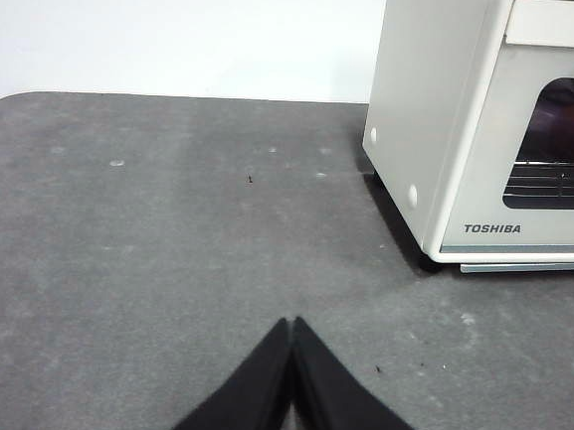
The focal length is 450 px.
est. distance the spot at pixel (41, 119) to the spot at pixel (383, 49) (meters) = 0.441
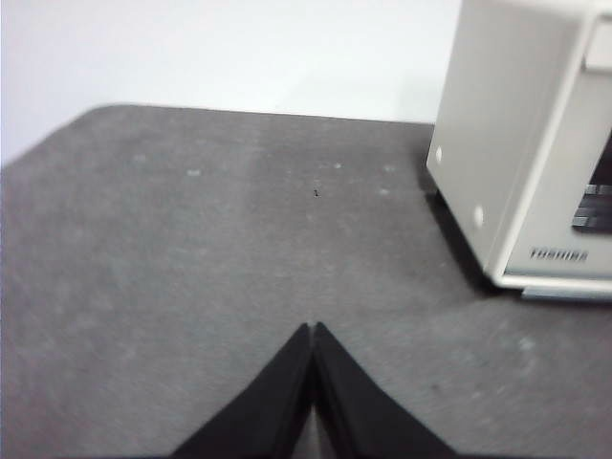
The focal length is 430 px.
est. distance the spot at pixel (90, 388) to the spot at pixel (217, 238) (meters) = 0.169
